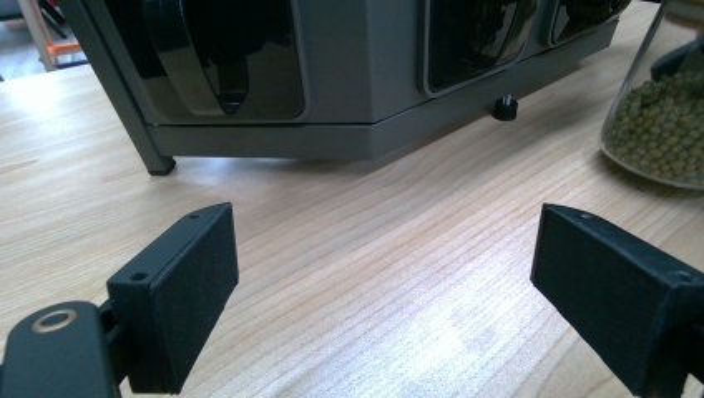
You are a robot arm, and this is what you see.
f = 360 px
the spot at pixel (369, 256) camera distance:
14.6 cm
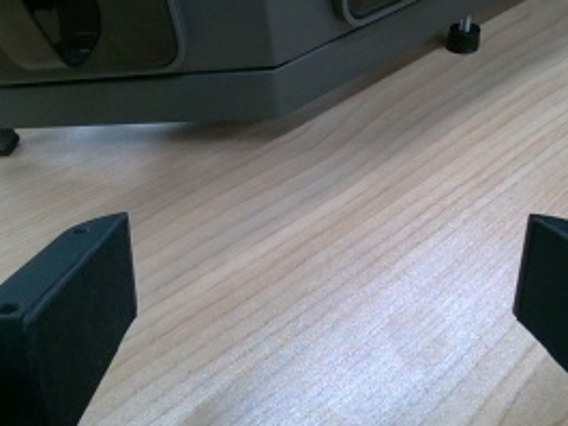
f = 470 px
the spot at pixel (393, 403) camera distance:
10.5 cm
